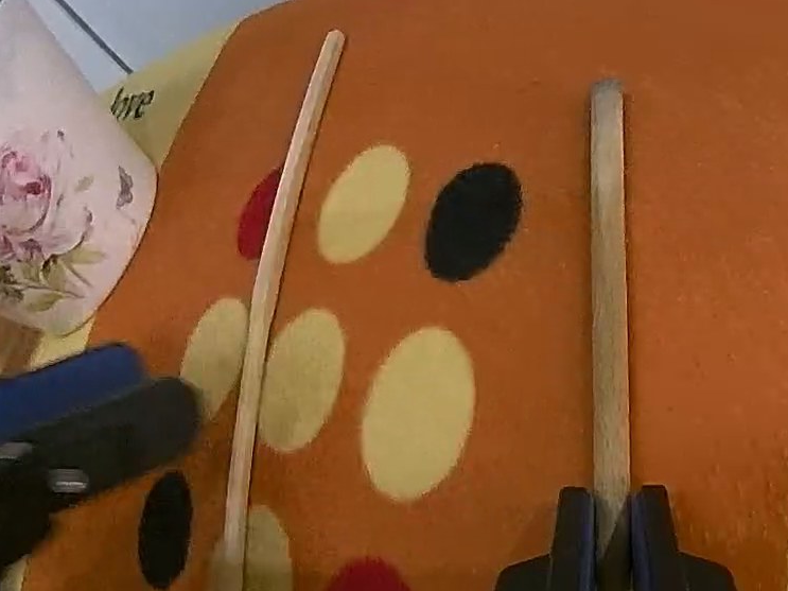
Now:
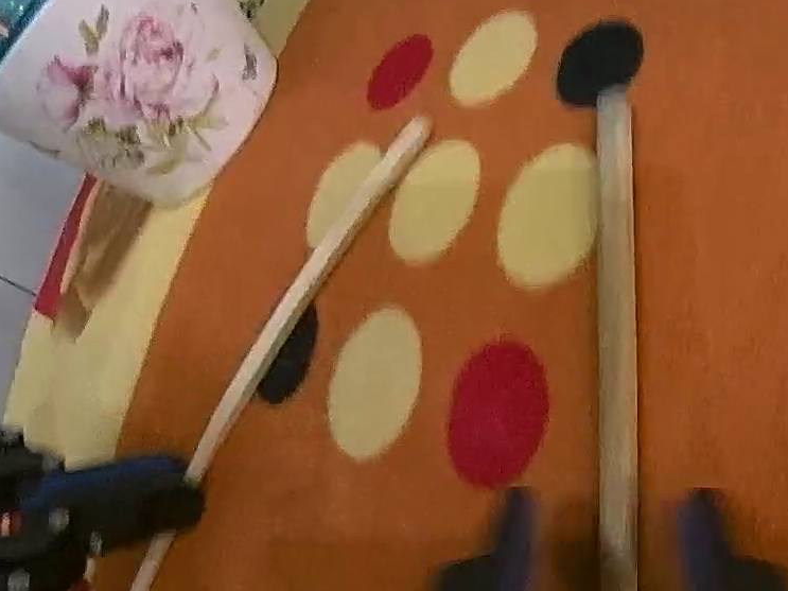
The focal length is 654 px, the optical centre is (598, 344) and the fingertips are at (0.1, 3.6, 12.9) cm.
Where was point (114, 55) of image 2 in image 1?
out of view
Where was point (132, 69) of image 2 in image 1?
out of view
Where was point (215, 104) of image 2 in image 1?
[89, 237]
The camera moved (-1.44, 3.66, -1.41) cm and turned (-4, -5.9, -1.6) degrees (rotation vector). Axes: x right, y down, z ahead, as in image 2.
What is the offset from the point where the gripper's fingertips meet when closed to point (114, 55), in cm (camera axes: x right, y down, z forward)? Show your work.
Match in image 1: out of view, so can't triangulate
Estimated depth ≈ 16.7 cm
Right of the camera ≈ -17.2 cm
Down from the camera ≈ -10.2 cm
Offset = (right, down, depth) - fingertips = (-17.2, -10.2, 16.7) - (0.1, 3.6, 12.9) = (-17.3, -13.8, 3.8) cm
If I closed now, would that point be between the fingertips? no
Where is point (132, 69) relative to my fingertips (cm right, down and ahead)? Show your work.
Match in image 1: out of view, so can't triangulate
Estimated depth ≈ 17.7 cm
Right of the camera ≈ -17.0 cm
Down from the camera ≈ -10.0 cm
Offset = (right, down, depth) - fingertips = (-17.0, -10.0, 17.7) - (0.1, 3.6, 12.9) = (-17.1, -13.6, 4.8) cm
If I closed now, would that point be between the fingertips? no
